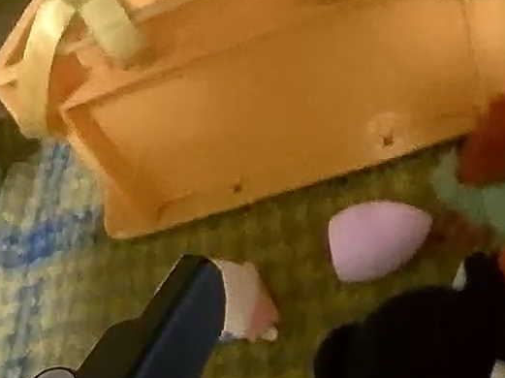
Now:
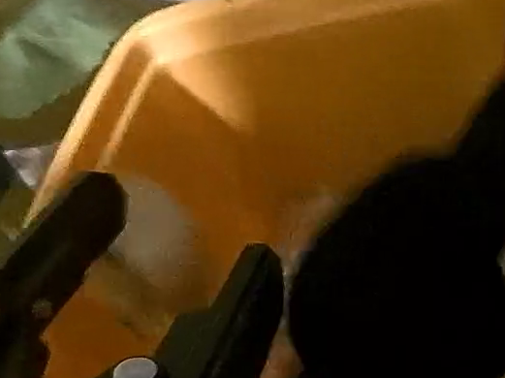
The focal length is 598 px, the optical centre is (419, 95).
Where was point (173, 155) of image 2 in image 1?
hidden
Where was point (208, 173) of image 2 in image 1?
hidden
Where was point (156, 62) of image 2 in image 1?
out of view
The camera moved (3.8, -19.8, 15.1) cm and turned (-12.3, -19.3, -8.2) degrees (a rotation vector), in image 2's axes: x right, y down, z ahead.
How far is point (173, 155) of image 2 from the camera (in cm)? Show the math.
Match in image 1: hidden, so can't triangulate
Depth: about 25.9 cm
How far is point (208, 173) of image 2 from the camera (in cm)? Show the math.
Match in image 1: hidden, so can't triangulate
Depth: about 28.2 cm
